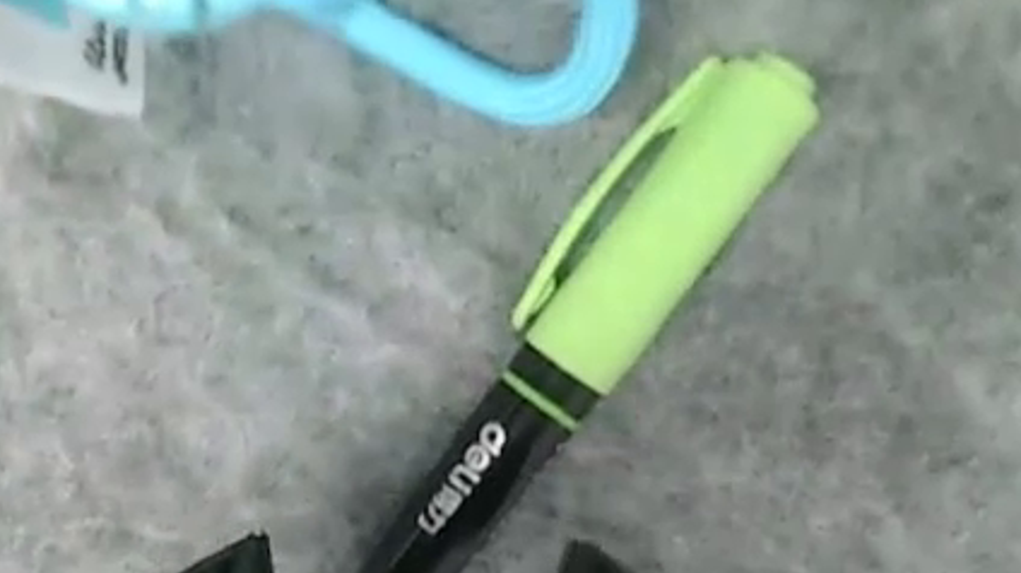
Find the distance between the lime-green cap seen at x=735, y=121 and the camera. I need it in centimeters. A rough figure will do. About 12 cm from the camera.
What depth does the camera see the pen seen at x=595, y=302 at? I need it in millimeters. It's about 122 mm away.
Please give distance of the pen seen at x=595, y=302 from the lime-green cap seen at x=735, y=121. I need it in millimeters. They're about 25 mm apart.
